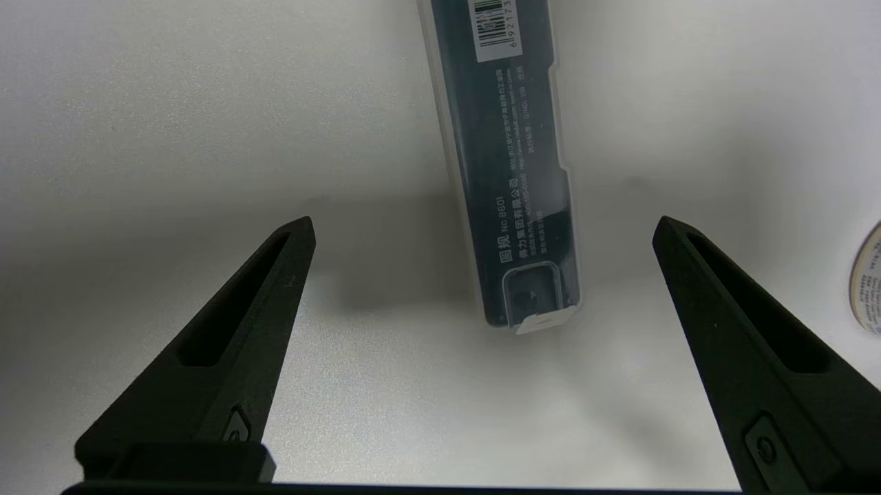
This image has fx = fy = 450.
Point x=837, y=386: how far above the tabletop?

3.8 in

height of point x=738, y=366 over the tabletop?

3.3 in

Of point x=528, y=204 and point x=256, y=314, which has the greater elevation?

Point x=256, y=314

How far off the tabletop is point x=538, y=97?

0.6 in

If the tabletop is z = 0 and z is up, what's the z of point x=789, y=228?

0.0 in

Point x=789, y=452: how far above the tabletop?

3.9 in

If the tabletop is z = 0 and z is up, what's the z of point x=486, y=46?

0.6 in

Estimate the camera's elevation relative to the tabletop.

5.8 in

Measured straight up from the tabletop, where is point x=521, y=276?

0.6 in

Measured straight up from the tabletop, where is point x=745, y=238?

0.0 in

